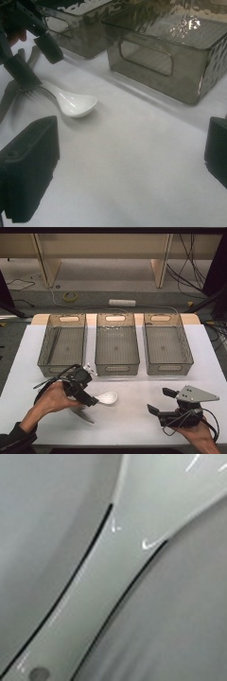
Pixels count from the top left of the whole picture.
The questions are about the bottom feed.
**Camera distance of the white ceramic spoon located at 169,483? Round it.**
14 cm

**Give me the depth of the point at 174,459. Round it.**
14 cm

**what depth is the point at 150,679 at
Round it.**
14 cm

